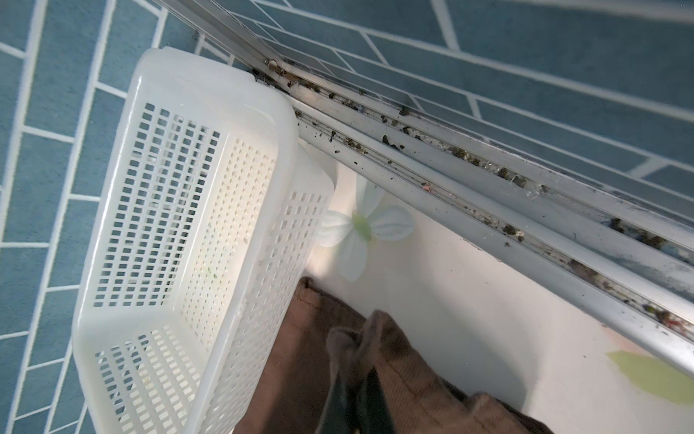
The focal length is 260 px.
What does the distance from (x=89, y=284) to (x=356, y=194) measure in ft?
1.119

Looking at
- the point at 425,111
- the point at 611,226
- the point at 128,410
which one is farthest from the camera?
the point at 128,410

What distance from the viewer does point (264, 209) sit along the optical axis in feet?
0.510

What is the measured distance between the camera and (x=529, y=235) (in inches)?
7.55

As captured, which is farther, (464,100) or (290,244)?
(290,244)

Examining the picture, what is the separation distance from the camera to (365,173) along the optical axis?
0.850 ft

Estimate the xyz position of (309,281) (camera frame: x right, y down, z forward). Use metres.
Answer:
(-0.037, 0.062, 0.263)

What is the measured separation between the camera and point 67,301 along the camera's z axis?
35.4 centimetres

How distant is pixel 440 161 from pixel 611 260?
0.459ft

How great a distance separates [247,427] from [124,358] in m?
0.174

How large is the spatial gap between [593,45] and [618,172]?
10.9cm

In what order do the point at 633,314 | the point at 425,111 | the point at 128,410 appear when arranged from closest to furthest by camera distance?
the point at 633,314, the point at 425,111, the point at 128,410

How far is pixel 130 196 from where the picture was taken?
1.019 feet

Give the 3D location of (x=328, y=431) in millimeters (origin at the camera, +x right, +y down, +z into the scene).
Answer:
(-5, 50, 64)

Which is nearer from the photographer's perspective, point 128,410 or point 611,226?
point 611,226

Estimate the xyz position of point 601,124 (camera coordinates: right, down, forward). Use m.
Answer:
(0.112, -0.038, 0.113)

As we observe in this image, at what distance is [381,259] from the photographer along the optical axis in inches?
9.00

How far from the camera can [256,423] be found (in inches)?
11.39

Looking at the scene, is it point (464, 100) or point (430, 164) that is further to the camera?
point (430, 164)

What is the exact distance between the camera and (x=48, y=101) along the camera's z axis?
0.836 ft

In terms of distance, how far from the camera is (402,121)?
0.906 ft

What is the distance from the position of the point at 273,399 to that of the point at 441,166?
286 millimetres

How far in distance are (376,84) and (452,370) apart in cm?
23.6
